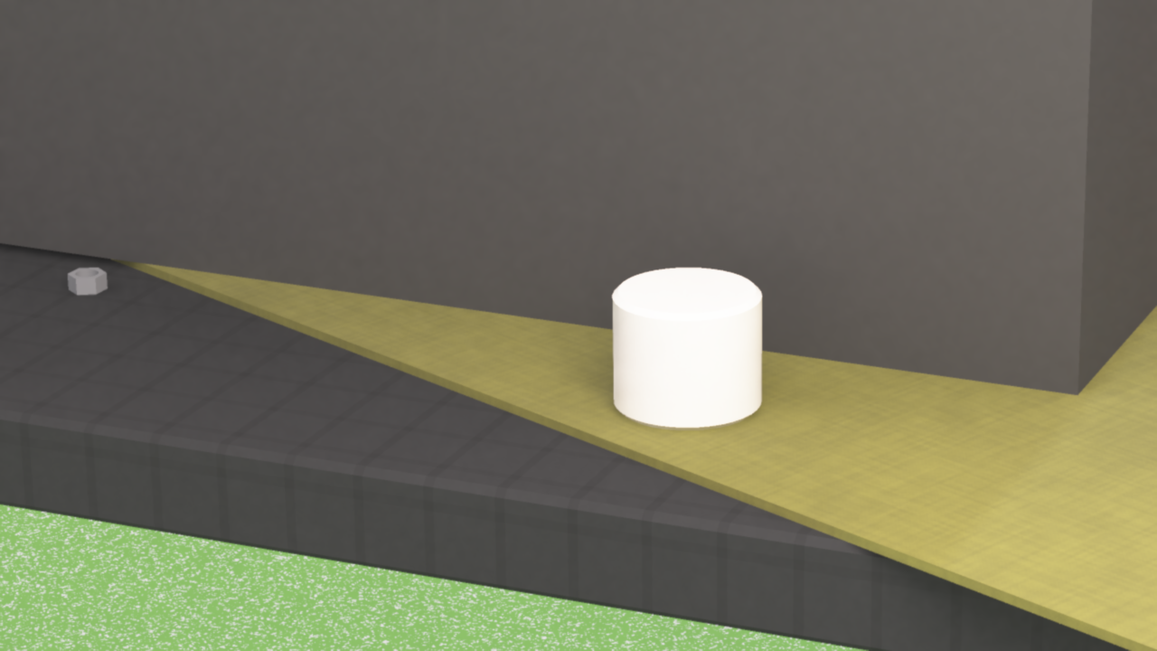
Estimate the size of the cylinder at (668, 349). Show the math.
Real size ≈ 3.8 cm
Edges: (613, 349), (761, 349)
Size in the image = 761 − 613 = 148 px
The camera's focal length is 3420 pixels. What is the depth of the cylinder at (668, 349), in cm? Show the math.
Depth = focal length × real size ÷ size in the image = 3420 × 3.8 ÷ 148 = 87.8 cm
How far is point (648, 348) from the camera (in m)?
0.860
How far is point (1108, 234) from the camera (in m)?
0.892
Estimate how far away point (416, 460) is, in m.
0.857
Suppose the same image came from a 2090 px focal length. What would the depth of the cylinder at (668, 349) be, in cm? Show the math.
Depth = focal length × real size ÷ size in the image = 2090 × 3.8 ÷ 148 = 53.7 cm
